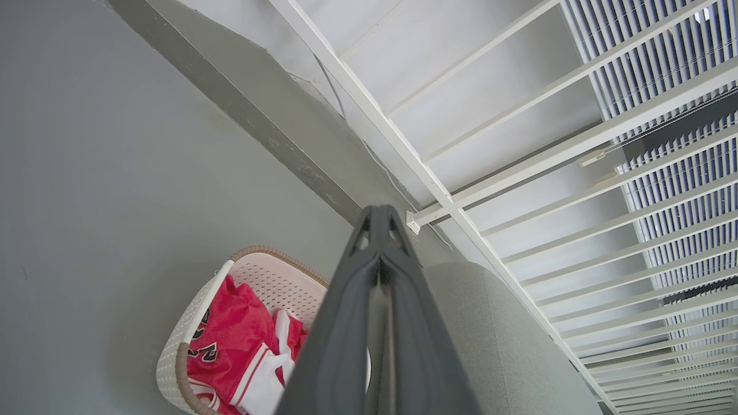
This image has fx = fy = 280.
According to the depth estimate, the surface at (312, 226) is 0.741m from the camera.
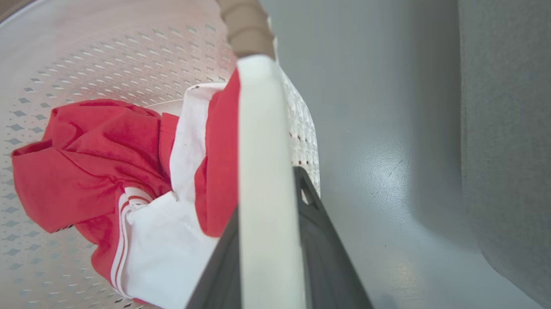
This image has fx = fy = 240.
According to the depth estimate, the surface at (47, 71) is 0.162m from the camera.
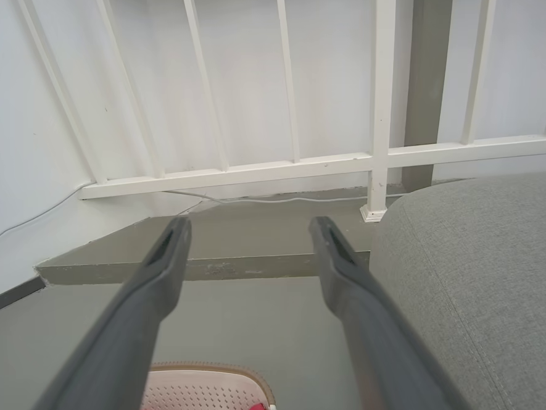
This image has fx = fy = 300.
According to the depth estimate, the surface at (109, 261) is 0.826m from the camera.
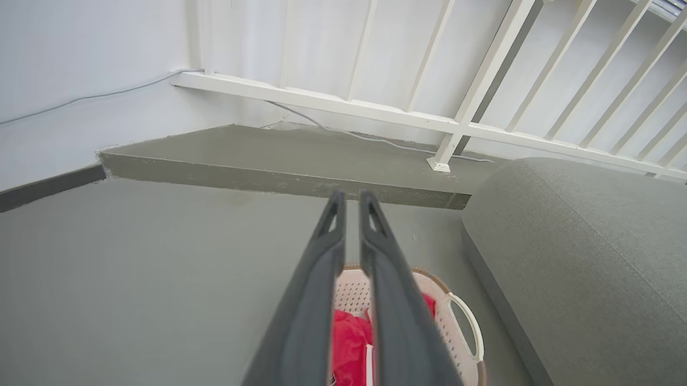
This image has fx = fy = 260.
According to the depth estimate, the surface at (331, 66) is 0.933m from the camera.
